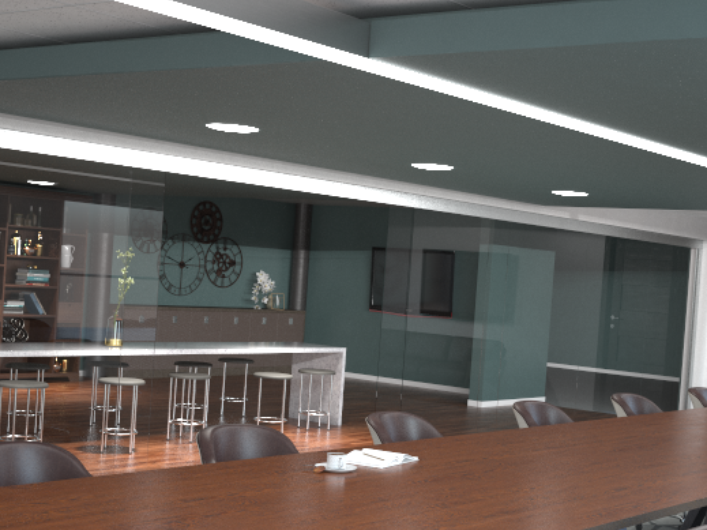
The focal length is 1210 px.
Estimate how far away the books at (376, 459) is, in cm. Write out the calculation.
Opposite edges: (345, 457), (417, 460)
Physical size ~ 26.5 cm
Size in the image = sqrt((417 - 345)**2 + (460 - 457)**2) = 72 px
Depth = focal length * physical size / size in the image = 1210 * 26.5 / 72 = 445.3 cm
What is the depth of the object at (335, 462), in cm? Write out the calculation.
Opposite edges: (315, 465), (356, 469)
Physical size ~ 14.3 cm
Size in the image = sqrt((356 - 315)**2 + (469 - 465)**2) = 41 px
Depth = focal length * physical size / size in the image = 1210 * 14.3 / 41 = 422.0 cm
